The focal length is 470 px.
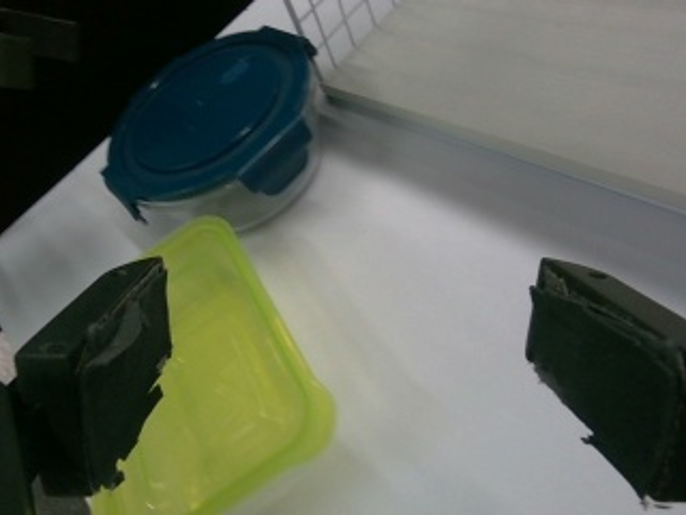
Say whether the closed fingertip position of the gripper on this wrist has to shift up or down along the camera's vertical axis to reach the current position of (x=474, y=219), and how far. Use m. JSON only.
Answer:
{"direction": "up", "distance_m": 0.027}

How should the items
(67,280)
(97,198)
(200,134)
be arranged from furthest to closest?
(97,198), (67,280), (200,134)

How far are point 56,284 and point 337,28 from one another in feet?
1.01

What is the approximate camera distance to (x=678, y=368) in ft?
0.21

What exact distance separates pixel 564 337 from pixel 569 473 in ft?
0.44

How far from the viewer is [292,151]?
0.853 ft

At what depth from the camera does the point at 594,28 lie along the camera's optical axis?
0.949ft

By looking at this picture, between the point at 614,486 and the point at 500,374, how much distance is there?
0.186ft

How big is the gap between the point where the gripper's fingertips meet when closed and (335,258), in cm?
16.7

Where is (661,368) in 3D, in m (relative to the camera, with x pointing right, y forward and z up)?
(0.043, 0.067, -0.015)

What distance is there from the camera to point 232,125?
26.8 centimetres

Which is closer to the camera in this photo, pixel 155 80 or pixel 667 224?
pixel 667 224

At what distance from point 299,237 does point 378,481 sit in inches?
5.91

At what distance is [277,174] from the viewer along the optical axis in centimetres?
26.1

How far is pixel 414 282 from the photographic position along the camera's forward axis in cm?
25.5

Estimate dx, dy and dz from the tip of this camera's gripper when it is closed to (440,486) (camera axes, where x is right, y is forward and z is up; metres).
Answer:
(0.041, 0.088, -0.090)

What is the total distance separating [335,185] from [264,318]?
0.408ft

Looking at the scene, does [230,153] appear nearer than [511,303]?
No

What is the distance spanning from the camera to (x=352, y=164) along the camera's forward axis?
0.32m

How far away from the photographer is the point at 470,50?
12.46 inches

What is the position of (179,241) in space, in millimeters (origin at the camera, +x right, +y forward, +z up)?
(-94, 261, 9)

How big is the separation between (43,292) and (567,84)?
392 mm

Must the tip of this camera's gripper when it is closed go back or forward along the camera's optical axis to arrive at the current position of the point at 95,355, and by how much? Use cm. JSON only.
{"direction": "back", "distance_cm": 4.7}

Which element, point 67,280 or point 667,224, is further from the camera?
point 67,280

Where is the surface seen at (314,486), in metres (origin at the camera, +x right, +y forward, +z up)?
(-0.014, 0.215, -0.106)

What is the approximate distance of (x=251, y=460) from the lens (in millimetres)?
229

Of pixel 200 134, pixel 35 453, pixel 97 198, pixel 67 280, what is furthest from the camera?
pixel 97 198
